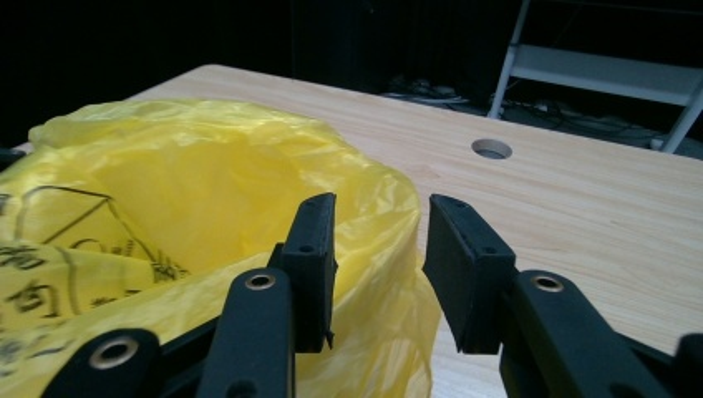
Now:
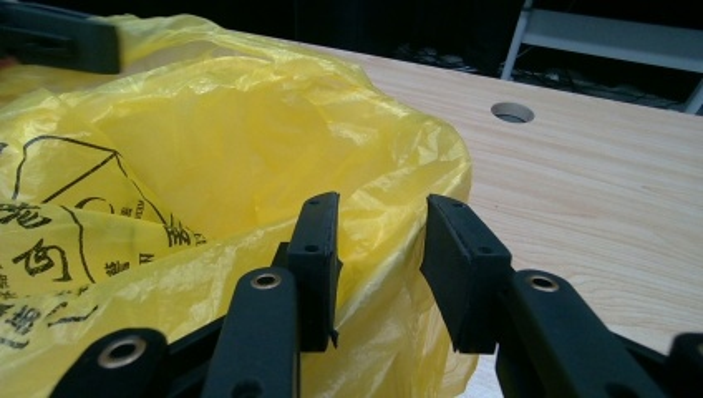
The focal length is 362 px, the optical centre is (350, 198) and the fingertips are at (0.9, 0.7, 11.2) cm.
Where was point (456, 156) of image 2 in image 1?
[410, 208]
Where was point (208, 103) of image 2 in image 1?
[191, 153]
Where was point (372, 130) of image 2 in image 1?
[339, 178]
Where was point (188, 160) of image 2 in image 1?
[176, 201]
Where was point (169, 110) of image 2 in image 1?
[157, 159]
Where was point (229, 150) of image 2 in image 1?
[214, 193]
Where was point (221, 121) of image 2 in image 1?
[207, 167]
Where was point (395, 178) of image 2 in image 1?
[355, 225]
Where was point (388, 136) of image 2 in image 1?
[353, 185]
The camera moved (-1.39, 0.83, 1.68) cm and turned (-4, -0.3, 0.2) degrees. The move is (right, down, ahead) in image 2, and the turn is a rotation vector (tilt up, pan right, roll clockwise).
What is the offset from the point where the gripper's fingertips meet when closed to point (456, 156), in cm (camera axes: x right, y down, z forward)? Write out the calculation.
Same point in image 1: (410, 208)
Lens distortion: small
With the camera's turn undone = (410, 208) rotated by (4, 0.3, -0.2) degrees = (412, 183)
Disparity in x = 412 - 456 = -44 px
Pixels from centre = 412 - 350 = 62 px
Depth = (focal length * move right - pixels from centre * move ahead) / disparity = (362 * (-1.39) - 62 * 1.68) / (-44) = (-503.18 - 104.16) / (-44) = -607.34 / (-44) = 13.8 cm
Right of the camera = (x - centre x) * depth / focal length = (456 - 350) * 13.8 / 362 = 4.0 cm
Down from the camera = (y - centre y) * depth / focal length = (156 - 198) * 13.8 / 362 = -1.6 cm
From the fingertips = (right, down, depth) - fingertips = (4.0, -1.6, 13.8) - (0.9, 0.7, 11.2) = (3.1, -2.3, 2.6) cm
Between the fingers? no
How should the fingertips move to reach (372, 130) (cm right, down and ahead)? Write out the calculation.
Same point in image 1: (339, 178)
Lens distortion: small
With the camera's turn undone = (339, 178) rotated by (4, 0.3, -0.2) degrees = (341, 153)
Disparity in x = 341 - 372 = -31 px
Pixels from centre = 341 - 350 = -9 px
Depth = (focal length * move right - pixels from centre * move ahead) / disparity = (362 * (-1.39) - (-9) * 1.68) / (-31) = (-503.18 - (-15.12)) / (-31) = -488.06 / (-31) = 15.7 cm
Right of the camera = (x - centre x) * depth / focal length = (372 - 350) * 15.7 / 362 = 1.0 cm
Down from the camera = (y - centre y) * depth / focal length = (130 - 198) * 15.7 / 362 = -2.9 cm
From the fingertips = (right, down, depth) - fingertips = (1.0, -2.9, 15.7) - (0.9, 0.7, 11.2) = (0.1, -3.6, 4.5) cm
Between the fingers? no
